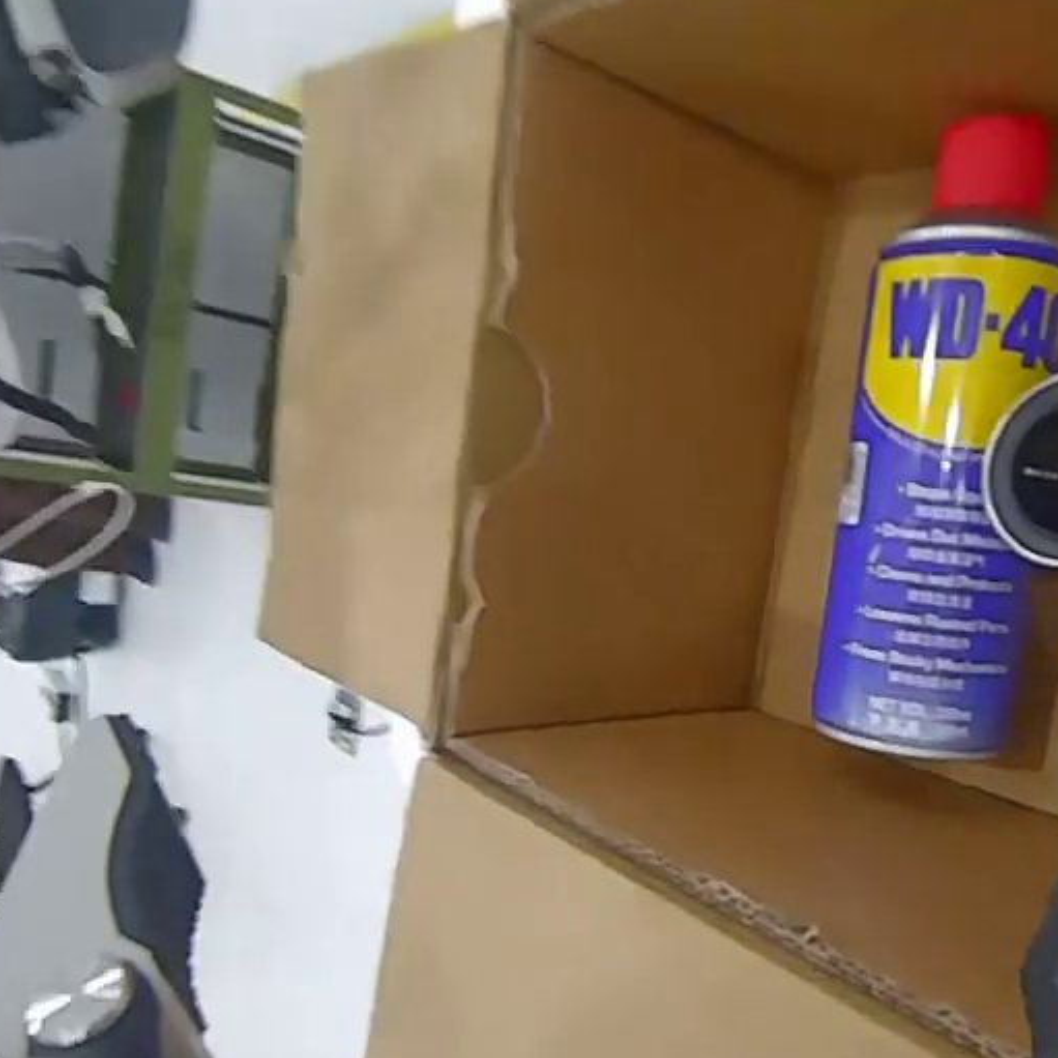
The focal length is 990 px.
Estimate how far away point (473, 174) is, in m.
0.305
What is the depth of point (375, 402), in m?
0.345
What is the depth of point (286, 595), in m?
0.391
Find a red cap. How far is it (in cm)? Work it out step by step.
Location: (998, 154)
Edge pixels: (939, 159), (1051, 165)
Apparent span = √((1051 - 939)² + (165 - 159)²) = 112 px
Physical span ≈ 3.4 cm
Distance from the camera = focal length · physical span / apparent span = 990 · 3.4 / 112 = 30.1 cm
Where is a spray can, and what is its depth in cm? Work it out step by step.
Location: (972, 313)
Edge pixels: (906, 754), (1002, 115)
Apparent span = √((1002 - 906)² + (754 - 115)²) = 646 px
Physical span ≈ 19.8 cm
Distance from the camera = focal length · physical span / apparent span = 990 · 19.8 / 646 = 30.3 cm
